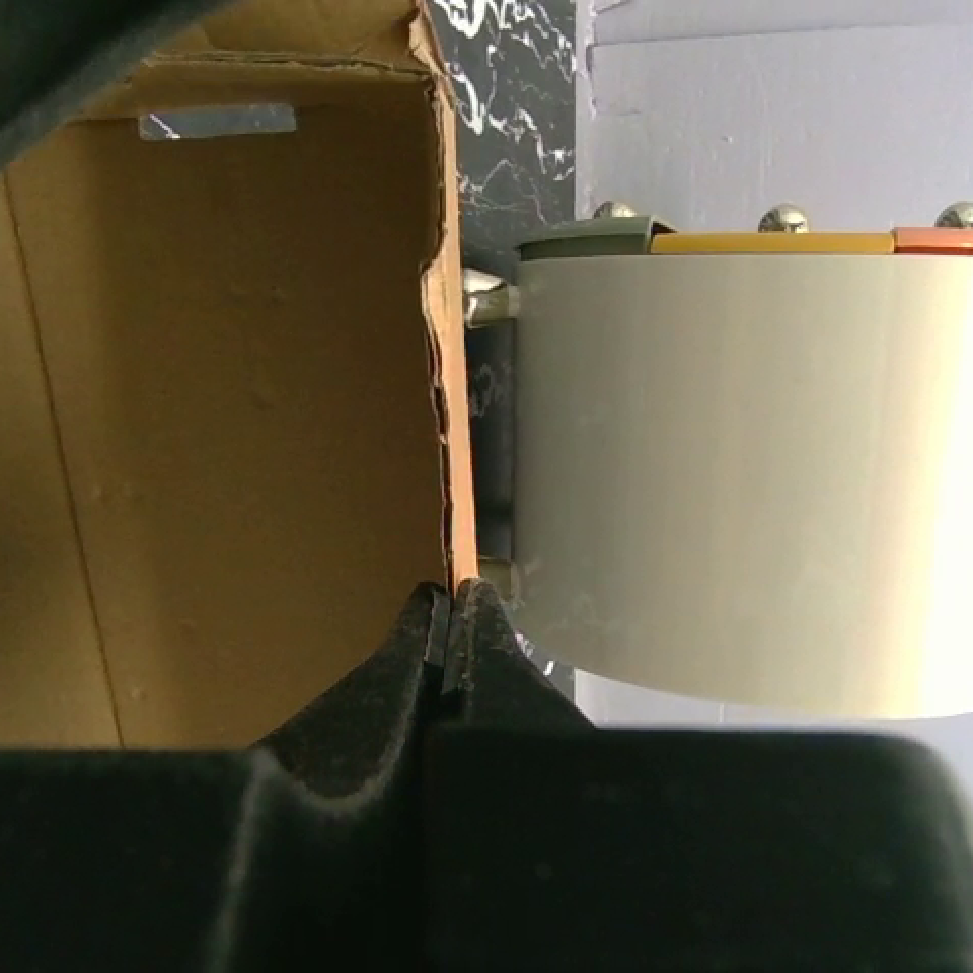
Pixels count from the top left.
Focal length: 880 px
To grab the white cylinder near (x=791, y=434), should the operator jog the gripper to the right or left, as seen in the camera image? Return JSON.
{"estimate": "right"}
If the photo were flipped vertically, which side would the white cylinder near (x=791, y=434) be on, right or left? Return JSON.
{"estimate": "right"}
